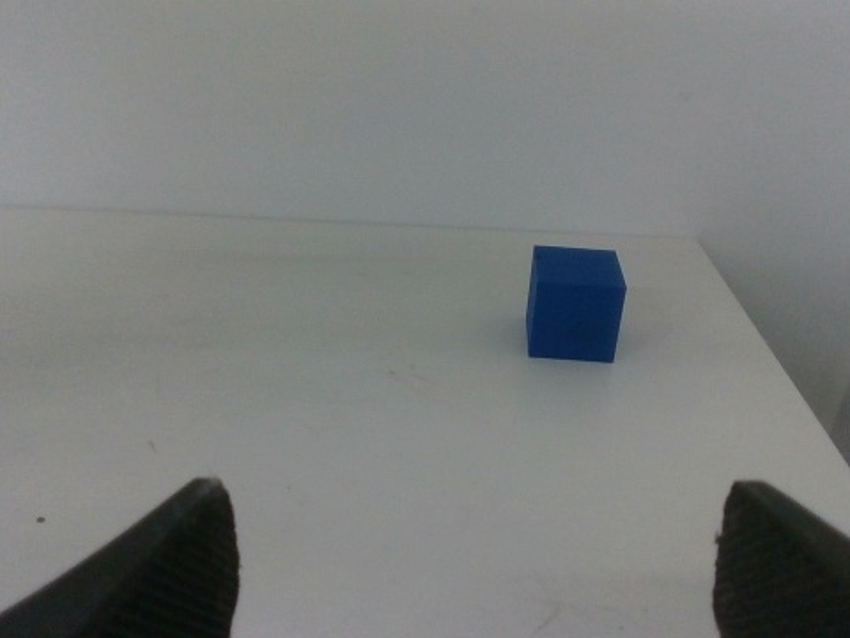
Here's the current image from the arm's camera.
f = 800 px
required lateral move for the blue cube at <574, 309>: Right.
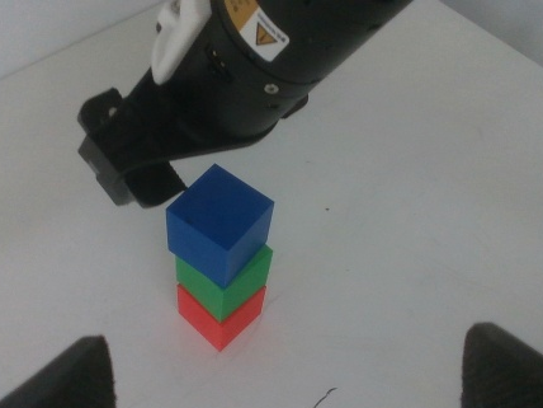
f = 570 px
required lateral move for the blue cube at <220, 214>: Left.
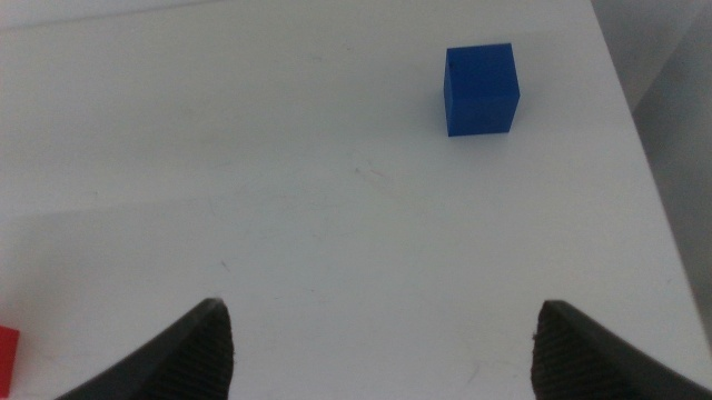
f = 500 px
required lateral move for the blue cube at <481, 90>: Right.
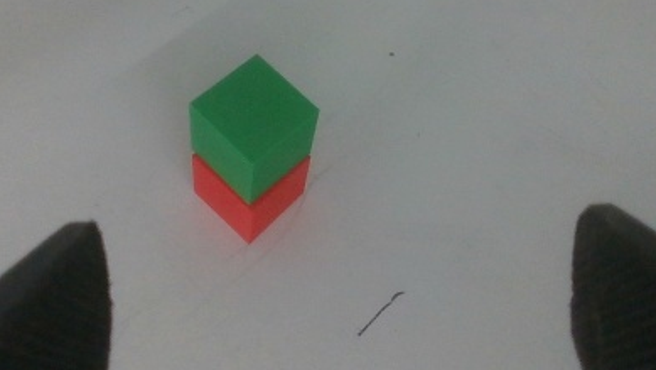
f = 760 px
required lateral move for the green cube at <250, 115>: Left.
